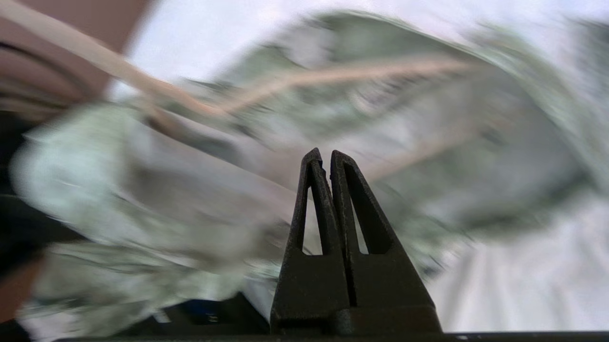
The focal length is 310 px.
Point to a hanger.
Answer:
(333, 76)

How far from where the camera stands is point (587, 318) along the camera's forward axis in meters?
0.339

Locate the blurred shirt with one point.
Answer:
[428, 142]
